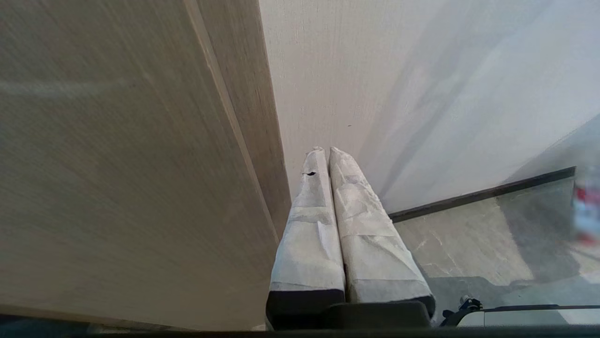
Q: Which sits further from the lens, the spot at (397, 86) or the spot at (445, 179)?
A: spot at (445, 179)
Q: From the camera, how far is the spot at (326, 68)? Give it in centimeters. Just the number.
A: 30.7
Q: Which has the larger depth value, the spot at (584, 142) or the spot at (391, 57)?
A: spot at (584, 142)
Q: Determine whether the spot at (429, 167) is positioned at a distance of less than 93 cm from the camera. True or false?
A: True.
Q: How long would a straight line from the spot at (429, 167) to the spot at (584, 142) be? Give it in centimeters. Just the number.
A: 39.6
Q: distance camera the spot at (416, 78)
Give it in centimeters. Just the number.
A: 35.3
